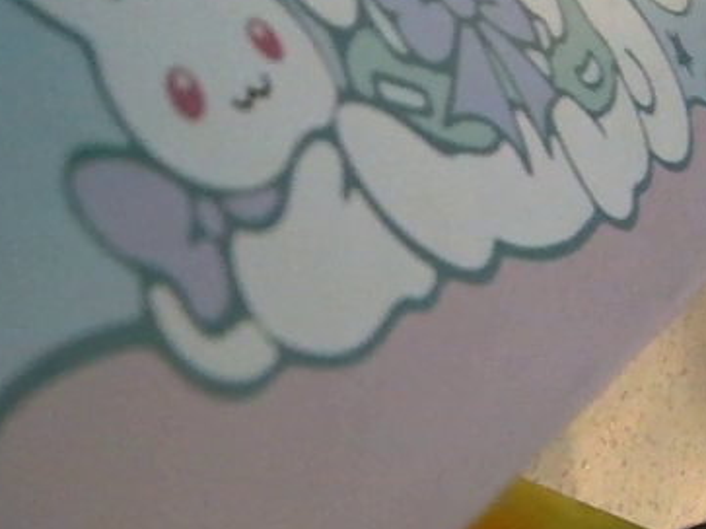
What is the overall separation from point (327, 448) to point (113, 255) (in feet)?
0.047

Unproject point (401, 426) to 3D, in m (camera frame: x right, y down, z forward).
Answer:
(0.003, 0.009, 0.042)

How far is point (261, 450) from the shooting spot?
3.6 cm

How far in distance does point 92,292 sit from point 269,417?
0.010 m

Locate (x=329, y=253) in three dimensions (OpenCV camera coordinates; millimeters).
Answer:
(-1, -1, 40)

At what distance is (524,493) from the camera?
74 millimetres

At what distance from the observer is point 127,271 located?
33mm

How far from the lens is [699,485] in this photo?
0.374m

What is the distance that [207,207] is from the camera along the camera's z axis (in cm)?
3.6

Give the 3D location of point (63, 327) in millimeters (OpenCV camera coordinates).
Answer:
(-12, 3, 30)

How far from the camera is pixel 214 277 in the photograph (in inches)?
1.40

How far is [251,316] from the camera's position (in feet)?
0.120

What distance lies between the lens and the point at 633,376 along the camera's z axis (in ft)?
1.058

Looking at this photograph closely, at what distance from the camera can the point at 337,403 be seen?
3.9cm
